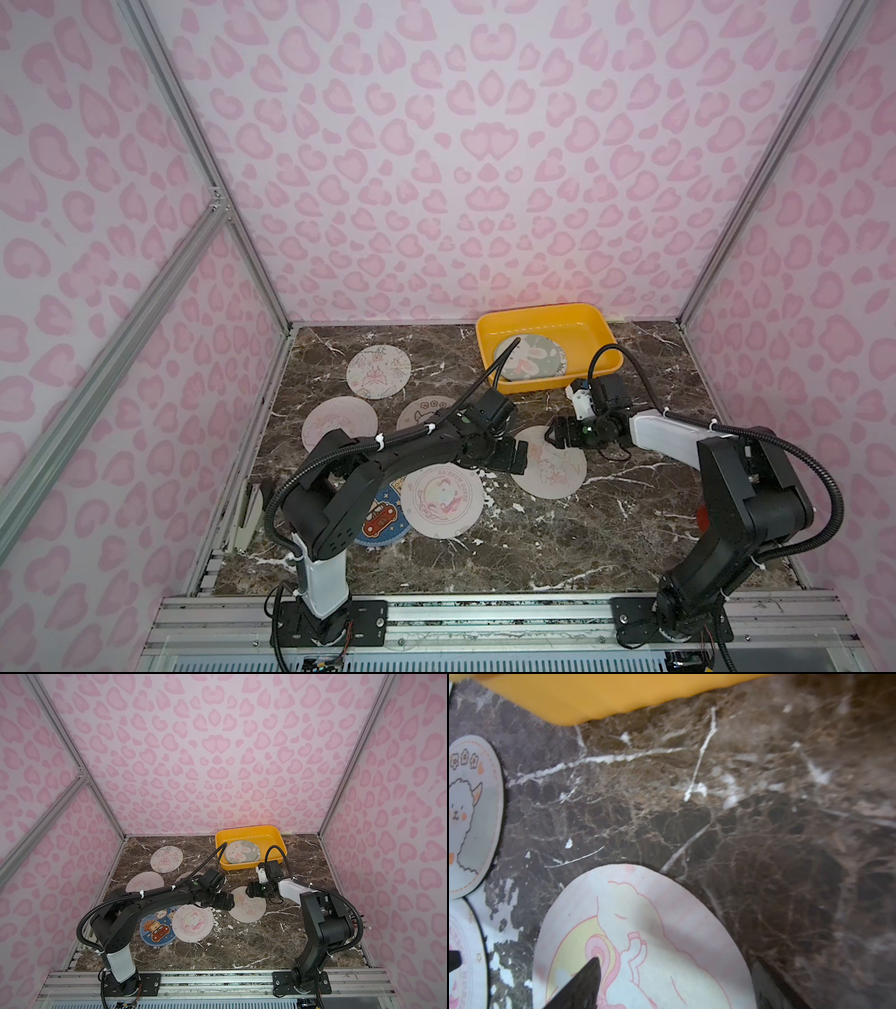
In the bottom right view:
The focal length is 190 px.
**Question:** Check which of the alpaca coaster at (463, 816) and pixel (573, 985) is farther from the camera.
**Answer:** The alpaca coaster at (463, 816)

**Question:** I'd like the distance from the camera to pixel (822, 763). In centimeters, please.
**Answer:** ~9.2 cm

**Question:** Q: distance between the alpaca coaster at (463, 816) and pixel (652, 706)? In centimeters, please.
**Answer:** ~24.9 cm

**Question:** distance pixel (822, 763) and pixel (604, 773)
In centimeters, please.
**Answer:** ~13.7 cm

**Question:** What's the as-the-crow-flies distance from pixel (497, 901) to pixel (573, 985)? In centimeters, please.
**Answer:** ~17.8 cm

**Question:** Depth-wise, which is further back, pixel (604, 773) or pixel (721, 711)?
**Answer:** Pixel (604, 773)

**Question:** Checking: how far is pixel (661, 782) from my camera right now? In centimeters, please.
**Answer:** ~12.5 cm

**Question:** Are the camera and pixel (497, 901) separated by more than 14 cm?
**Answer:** Yes

